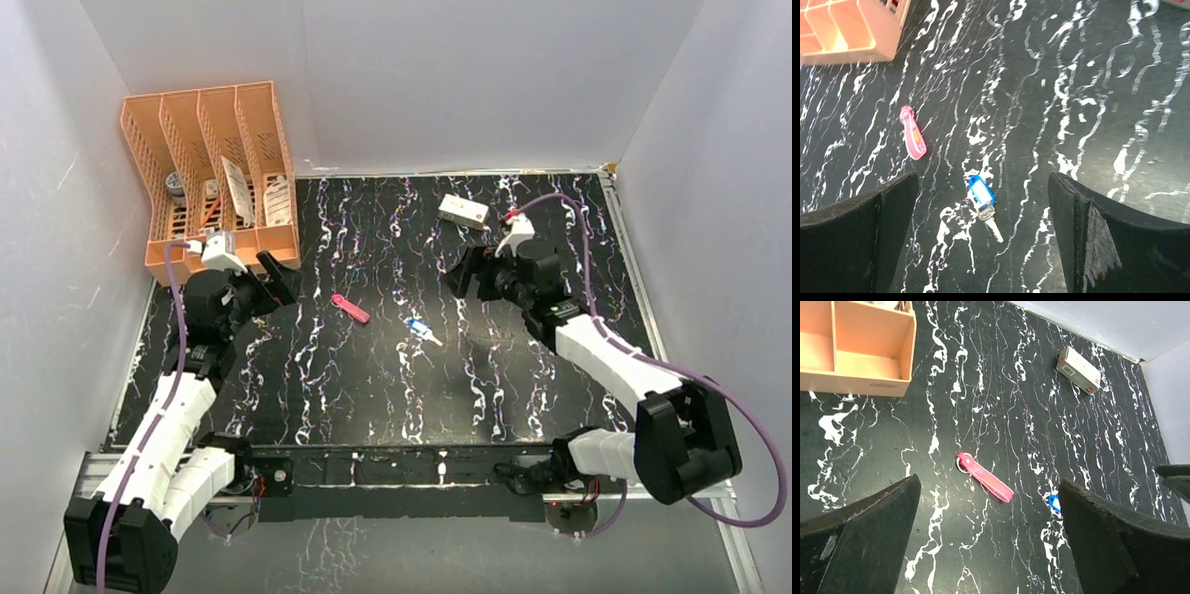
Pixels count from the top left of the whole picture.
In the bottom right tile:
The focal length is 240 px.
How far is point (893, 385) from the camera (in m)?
0.306
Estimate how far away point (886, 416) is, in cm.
31.9
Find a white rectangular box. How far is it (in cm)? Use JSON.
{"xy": [1079, 370], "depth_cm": 53.7}
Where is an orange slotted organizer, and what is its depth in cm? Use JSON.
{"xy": [860, 350], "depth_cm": 31.6}
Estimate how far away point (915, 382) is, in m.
0.356
